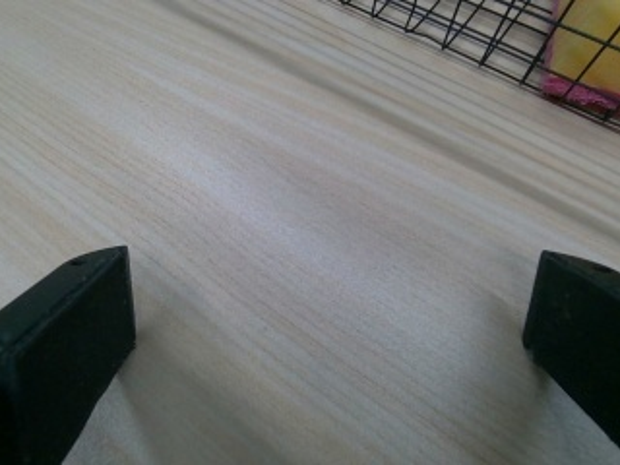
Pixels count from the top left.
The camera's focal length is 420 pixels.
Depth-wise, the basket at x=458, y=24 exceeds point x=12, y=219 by 0.040 meters.
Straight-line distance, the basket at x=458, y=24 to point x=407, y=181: 0.069 meters.
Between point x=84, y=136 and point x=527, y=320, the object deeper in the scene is point x=84, y=136.
